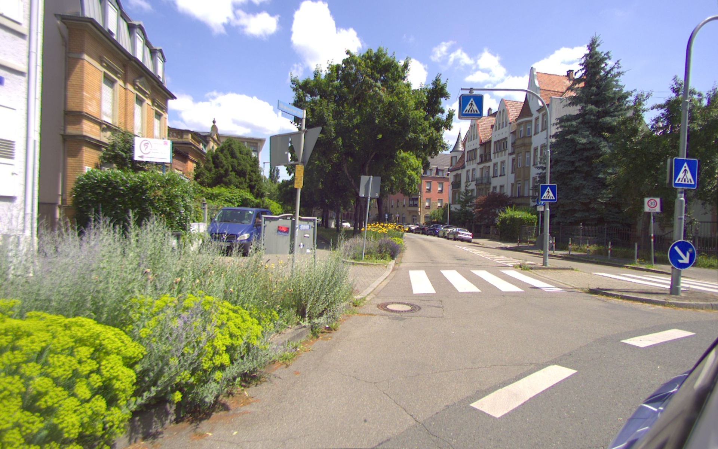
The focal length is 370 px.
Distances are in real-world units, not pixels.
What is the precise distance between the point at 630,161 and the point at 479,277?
14570 mm

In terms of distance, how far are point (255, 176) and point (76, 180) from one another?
1534cm

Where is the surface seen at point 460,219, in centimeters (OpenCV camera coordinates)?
(1508, -10, 5242)

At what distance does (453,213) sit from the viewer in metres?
57.1

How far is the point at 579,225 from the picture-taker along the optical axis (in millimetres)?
25974

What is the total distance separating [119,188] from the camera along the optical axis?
12194mm

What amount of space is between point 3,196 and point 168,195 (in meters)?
4.75

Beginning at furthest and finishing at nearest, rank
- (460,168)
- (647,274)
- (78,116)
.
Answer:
(460,168) → (78,116) → (647,274)

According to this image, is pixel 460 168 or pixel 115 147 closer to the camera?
pixel 115 147

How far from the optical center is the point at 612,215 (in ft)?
80.2

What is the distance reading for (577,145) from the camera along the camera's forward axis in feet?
84.7

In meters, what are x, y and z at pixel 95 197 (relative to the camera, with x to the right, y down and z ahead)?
(-8.60, -0.72, 12.33)

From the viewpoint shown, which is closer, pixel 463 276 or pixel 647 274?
pixel 463 276

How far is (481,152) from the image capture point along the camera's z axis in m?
57.6

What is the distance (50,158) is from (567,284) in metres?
17.4

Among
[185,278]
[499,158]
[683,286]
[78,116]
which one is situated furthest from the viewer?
[499,158]

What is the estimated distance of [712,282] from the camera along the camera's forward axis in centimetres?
1116

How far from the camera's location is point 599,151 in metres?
24.9

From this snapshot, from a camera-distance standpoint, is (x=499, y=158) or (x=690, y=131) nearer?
(x=690, y=131)

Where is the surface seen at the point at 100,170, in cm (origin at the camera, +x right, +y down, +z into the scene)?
(-872, -163, 1278)

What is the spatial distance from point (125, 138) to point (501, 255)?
56.2ft

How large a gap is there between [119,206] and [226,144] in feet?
49.5

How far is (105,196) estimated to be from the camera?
1230 cm
